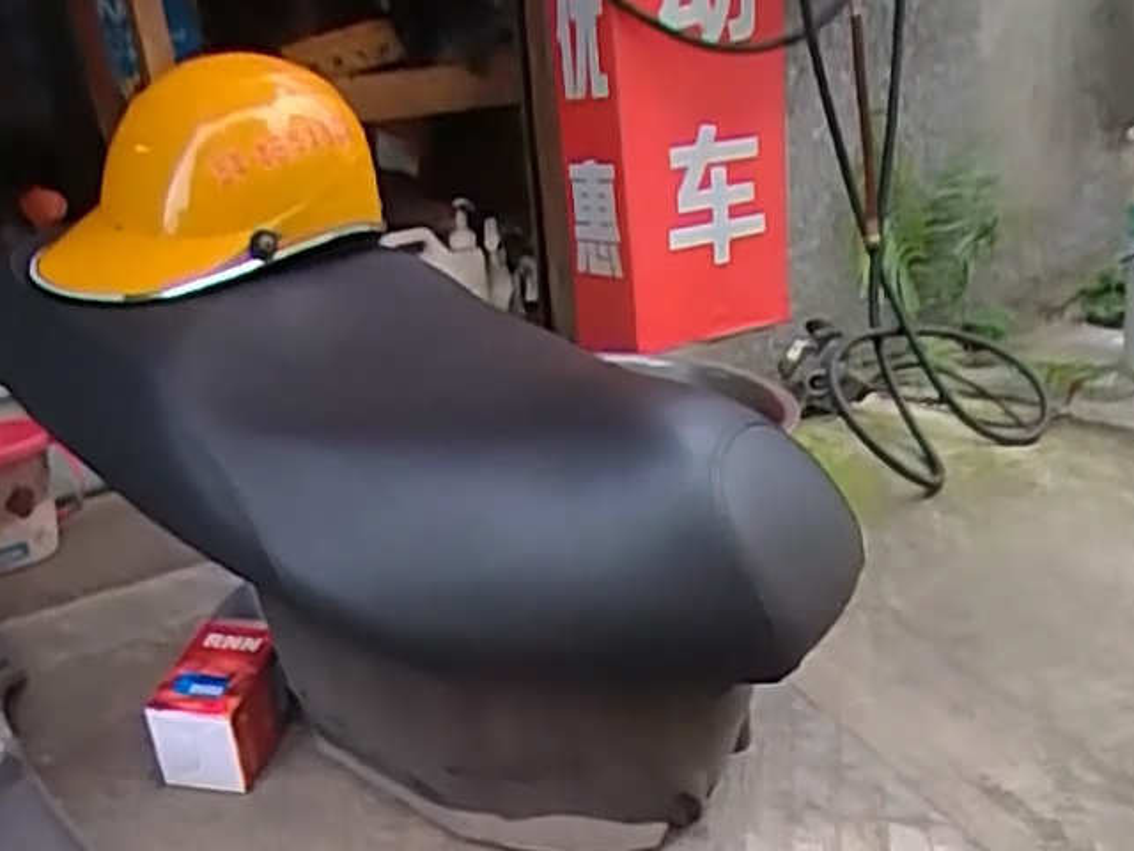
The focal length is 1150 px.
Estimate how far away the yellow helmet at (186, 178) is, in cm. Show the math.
Opposite edges: (29, 273), (373, 159)
Real span ≈ 27.6 cm
Span in the image = √((373 - 29)² + (273 - 159)²) = 362 px
Depth = focal length · real span / span in the image = 1150 · 27.6 / 362 = 87.7 cm
